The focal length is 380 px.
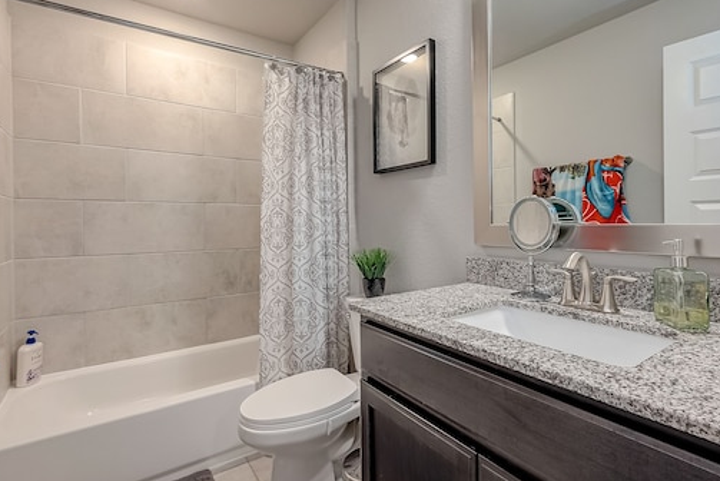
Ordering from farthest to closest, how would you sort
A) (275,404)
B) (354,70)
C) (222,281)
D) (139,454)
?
1. (222,281)
2. (354,70)
3. (139,454)
4. (275,404)

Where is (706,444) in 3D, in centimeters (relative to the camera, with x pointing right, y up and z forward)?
(42, -24, 43)

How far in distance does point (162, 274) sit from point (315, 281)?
103cm

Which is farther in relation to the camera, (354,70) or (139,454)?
(354,70)

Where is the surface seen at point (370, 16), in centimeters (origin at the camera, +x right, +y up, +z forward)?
(6, 118, 194)

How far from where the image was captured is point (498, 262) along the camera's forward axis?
1288 mm

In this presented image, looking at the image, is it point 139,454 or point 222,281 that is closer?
point 139,454

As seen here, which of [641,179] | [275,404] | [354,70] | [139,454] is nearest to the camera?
[641,179]

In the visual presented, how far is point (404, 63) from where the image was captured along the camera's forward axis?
1679mm

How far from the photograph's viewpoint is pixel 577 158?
107 centimetres

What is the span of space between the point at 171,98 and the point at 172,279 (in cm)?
109

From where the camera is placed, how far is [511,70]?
1.23 metres

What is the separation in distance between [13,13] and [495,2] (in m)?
2.28

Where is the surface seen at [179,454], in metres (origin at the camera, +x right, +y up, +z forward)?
(-0.80, -0.95, 1.79)

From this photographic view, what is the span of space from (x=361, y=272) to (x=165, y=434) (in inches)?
43.7

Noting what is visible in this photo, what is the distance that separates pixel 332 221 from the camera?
200 cm

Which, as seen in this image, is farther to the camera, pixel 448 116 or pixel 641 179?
pixel 448 116

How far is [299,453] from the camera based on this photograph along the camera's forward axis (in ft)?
4.67

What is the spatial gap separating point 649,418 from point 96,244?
97.7 inches

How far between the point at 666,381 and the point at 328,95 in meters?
1.85

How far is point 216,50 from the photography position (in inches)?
95.0

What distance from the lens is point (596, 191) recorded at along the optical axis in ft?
3.38

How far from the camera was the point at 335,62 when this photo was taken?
2174mm
